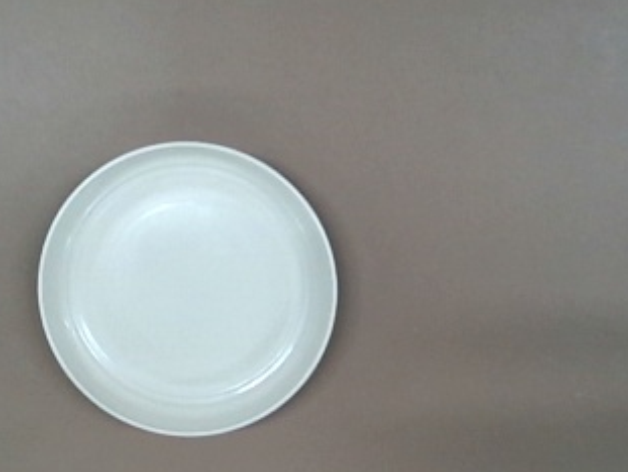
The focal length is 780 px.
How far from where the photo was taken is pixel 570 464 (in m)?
0.56

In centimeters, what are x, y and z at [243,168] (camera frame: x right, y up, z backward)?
(-4.7, 4.4, -51.4)

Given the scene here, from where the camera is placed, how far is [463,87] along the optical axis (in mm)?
534

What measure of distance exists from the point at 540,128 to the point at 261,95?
0.19 metres

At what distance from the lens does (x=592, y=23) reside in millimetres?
534

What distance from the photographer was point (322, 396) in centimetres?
54.8

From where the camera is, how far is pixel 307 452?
55.1cm

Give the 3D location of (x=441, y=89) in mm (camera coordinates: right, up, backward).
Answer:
(83, 96, -533)

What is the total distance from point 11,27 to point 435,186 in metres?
0.30

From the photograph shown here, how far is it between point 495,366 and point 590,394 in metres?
0.07

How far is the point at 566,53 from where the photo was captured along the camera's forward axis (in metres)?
0.54

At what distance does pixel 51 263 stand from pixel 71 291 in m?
0.03

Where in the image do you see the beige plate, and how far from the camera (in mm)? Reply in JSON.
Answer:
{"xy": [188, 289], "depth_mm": 533}

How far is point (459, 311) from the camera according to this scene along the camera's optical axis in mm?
547

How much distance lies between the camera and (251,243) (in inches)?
20.91
